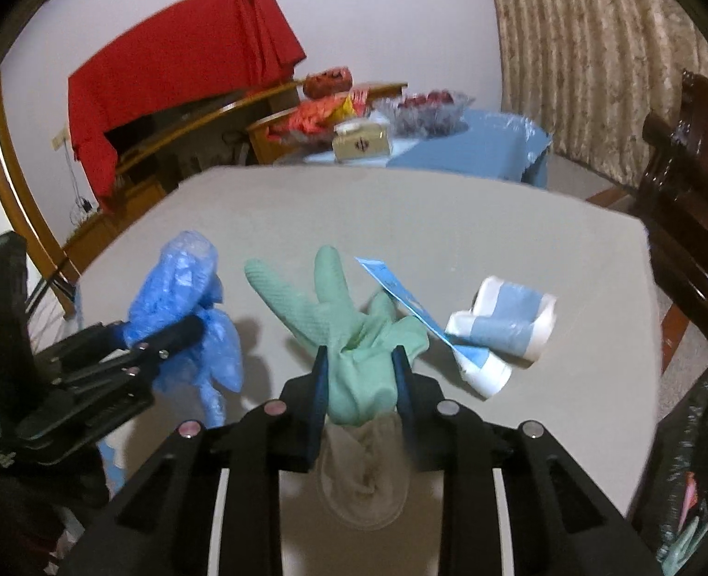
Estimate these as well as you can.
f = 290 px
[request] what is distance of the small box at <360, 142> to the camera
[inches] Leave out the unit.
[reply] 21.0
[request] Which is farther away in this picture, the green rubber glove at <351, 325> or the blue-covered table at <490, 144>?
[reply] blue-covered table
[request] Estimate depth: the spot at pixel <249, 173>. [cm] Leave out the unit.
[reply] 70.0
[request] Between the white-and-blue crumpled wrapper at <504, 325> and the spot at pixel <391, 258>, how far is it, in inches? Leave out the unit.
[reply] 6.4
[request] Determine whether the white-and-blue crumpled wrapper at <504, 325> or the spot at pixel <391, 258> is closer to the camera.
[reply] white-and-blue crumpled wrapper at <504, 325>
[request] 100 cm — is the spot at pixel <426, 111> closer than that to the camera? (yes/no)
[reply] yes
